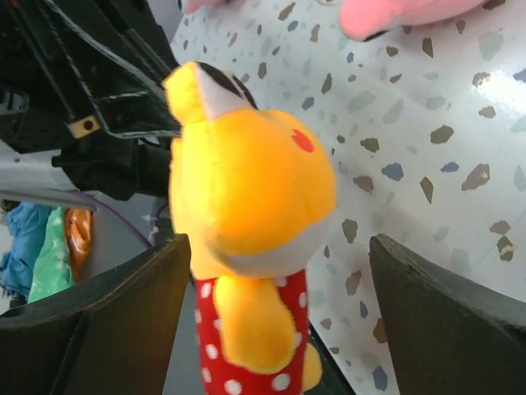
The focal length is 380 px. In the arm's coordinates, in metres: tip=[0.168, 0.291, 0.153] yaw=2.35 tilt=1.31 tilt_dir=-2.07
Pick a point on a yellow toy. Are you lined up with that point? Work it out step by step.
Yellow toy: pixel (252, 184)
Going straight down, the gripper lands at: (277, 240)
Offset right in the picture ≈ 0.000 m
Offset up in the picture ≈ 0.021 m
Picture right, in the arm's axes = (cos(yaw), sin(yaw)) = (cos(2.35), sin(2.35)) = (-0.703, 0.711)
Picture up, in the arm's axes = (-sin(yaw), cos(yaw)) = (-0.711, -0.703)
Move = offset right × picture right + offset up × picture up = 0.000 × (-0.703, 0.711) + 0.021 × (-0.711, -0.703) = (-0.015, -0.015) m
Target = tip + move = (0.168, 0.291) + (-0.015, -0.015) = (0.153, 0.276) m
Distance to move = √((-0.015)² + (-0.015)²) = 0.021 m
Lined up (within 0.02 m)? 0.021 ≥ 0.02, so no
